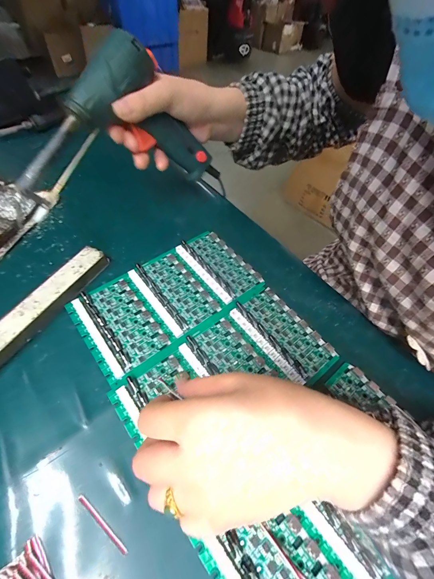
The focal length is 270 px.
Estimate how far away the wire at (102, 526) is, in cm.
18.0
